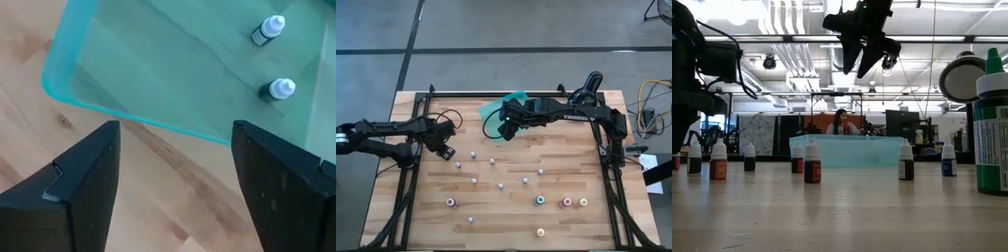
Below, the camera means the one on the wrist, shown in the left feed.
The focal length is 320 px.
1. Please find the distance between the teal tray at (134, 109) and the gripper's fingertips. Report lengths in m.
Approximately 0.20 metres.
